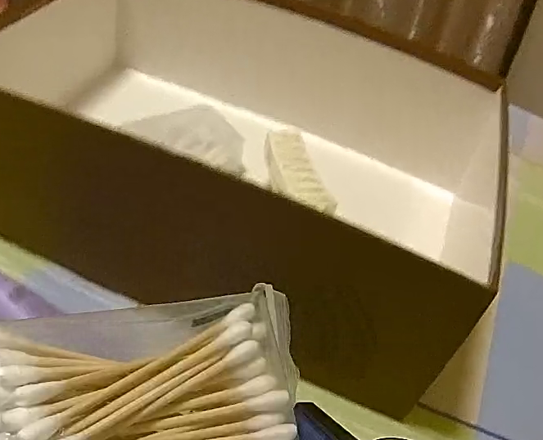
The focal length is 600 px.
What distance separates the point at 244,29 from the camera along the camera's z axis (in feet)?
1.62

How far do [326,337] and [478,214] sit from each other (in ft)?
0.44

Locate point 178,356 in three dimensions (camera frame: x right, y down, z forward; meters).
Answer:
(-0.020, 0.030, 0.130)

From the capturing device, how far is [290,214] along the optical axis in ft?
0.92

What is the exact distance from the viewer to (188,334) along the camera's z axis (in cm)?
13.5

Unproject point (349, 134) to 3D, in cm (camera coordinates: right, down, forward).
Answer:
(6.8, -7.3, 52.2)

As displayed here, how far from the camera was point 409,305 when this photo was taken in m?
0.29

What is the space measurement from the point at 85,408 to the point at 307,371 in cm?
24.1

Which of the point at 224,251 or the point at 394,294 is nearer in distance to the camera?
the point at 394,294

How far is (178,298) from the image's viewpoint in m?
0.35

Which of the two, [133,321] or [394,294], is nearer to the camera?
[133,321]

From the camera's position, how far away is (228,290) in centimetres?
32.7

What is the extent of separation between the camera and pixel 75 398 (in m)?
0.11

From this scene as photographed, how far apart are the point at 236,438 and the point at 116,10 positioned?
479 mm

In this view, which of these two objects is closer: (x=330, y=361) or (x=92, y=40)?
(x=330, y=361)

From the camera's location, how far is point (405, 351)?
0.31 metres

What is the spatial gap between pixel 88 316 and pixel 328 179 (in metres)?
0.38

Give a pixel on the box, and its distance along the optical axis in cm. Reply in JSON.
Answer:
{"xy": [158, 226], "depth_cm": 31.6}
